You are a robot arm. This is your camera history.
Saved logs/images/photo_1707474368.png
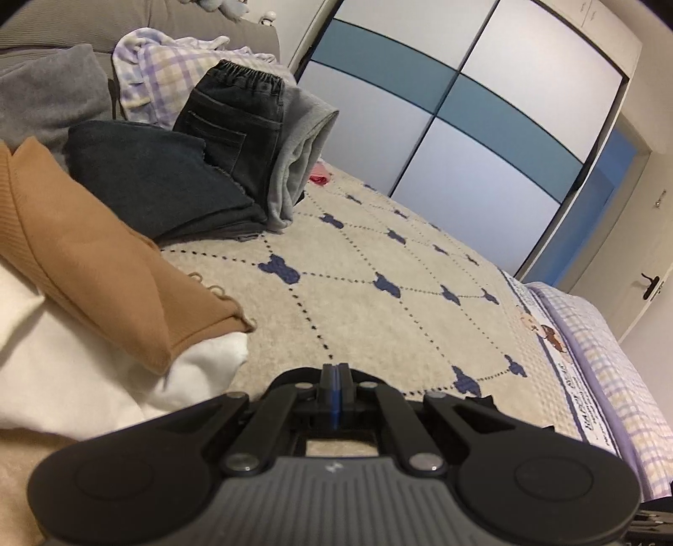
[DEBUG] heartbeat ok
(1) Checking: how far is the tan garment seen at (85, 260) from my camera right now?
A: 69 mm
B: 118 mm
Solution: B
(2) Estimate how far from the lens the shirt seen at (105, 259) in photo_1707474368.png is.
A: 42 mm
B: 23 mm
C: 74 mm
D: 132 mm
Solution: D
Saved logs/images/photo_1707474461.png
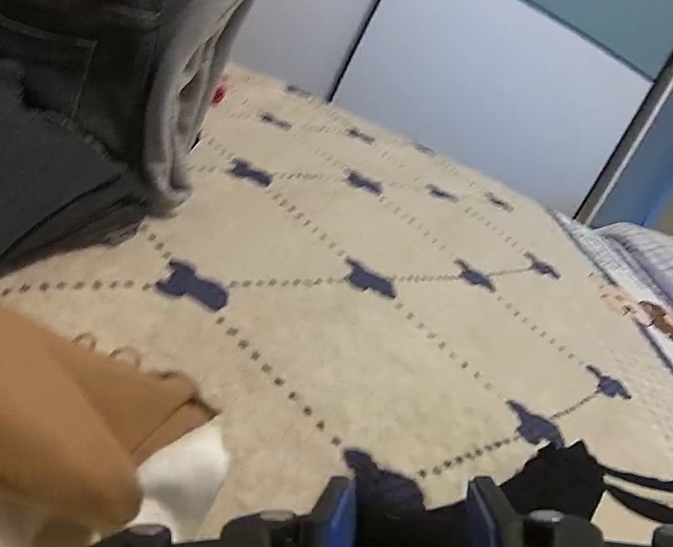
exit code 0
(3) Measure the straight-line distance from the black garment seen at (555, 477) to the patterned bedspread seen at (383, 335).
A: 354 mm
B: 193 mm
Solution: B
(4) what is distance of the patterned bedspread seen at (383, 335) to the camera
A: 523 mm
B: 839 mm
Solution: A
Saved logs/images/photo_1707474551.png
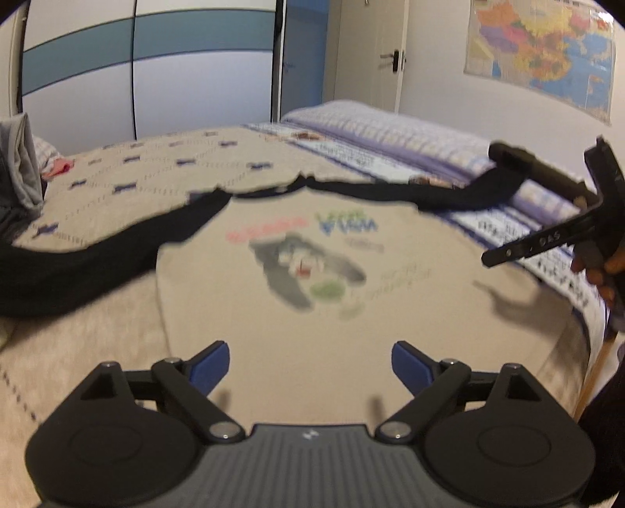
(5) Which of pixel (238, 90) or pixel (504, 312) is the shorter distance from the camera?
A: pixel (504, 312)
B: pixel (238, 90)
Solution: A
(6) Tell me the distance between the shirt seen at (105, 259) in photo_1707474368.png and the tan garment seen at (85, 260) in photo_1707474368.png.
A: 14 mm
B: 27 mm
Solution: A
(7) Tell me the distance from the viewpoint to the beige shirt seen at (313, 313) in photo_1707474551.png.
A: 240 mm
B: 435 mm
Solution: A
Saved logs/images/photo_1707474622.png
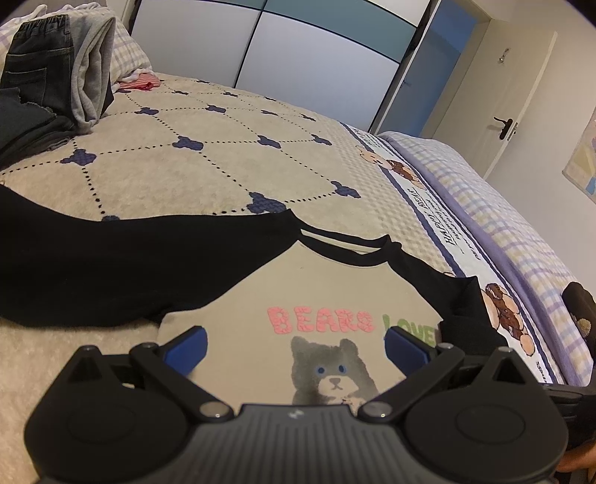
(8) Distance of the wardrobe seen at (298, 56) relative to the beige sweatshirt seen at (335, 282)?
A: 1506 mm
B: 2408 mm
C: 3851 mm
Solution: A
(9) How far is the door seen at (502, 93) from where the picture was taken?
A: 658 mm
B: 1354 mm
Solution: B
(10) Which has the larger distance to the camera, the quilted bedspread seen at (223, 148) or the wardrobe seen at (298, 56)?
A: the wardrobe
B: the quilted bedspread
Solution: A
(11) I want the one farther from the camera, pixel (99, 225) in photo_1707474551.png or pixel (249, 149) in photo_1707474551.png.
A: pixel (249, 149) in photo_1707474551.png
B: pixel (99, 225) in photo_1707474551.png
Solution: A
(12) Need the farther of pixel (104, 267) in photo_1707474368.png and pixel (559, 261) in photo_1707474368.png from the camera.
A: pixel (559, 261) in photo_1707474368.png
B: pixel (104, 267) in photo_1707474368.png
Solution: A
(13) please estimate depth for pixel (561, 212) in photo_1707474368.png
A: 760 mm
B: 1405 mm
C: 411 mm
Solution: B
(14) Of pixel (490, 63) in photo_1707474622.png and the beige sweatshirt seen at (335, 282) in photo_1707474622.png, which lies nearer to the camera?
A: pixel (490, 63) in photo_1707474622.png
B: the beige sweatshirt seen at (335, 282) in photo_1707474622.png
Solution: B
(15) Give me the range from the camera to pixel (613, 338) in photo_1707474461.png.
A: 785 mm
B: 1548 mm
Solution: A
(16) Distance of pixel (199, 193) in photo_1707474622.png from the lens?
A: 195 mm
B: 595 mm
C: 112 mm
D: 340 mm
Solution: D
